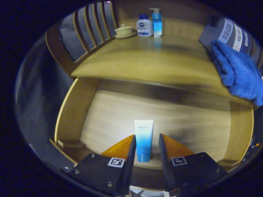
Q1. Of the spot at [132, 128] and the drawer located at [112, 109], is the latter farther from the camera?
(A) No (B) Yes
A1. (B)

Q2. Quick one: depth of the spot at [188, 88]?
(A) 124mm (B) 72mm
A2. (A)

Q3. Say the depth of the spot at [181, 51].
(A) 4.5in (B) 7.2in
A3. (B)

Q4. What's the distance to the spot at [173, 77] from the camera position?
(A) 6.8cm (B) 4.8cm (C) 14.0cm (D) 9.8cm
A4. (C)

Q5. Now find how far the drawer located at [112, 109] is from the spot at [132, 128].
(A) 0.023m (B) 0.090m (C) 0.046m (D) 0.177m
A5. (B)

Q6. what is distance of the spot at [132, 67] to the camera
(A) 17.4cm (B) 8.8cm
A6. (A)

